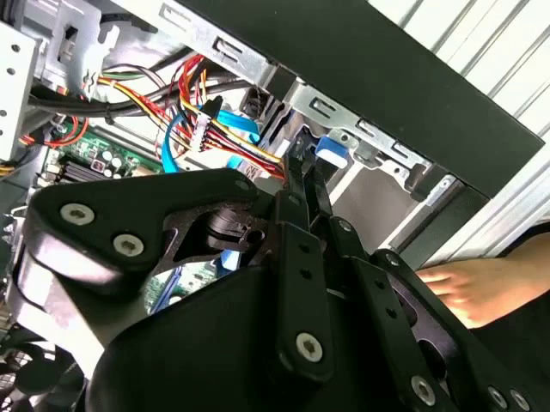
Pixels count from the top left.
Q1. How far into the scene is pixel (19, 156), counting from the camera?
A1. 31.0 centimetres

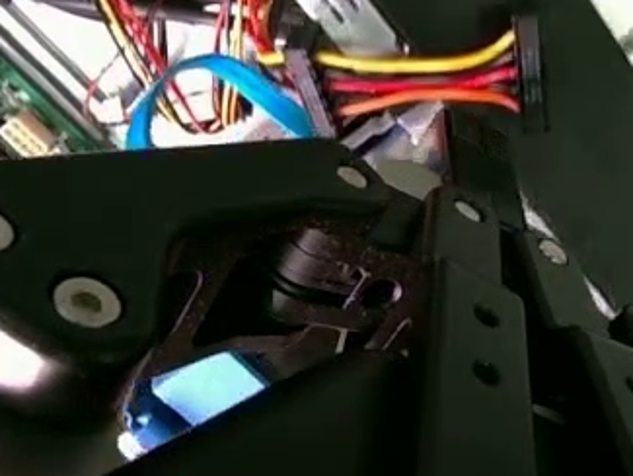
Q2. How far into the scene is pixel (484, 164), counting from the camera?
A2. 14.4 centimetres

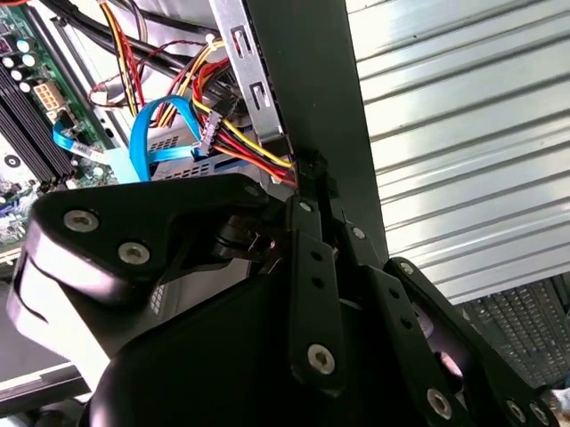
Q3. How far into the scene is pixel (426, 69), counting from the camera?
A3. 32.4 centimetres

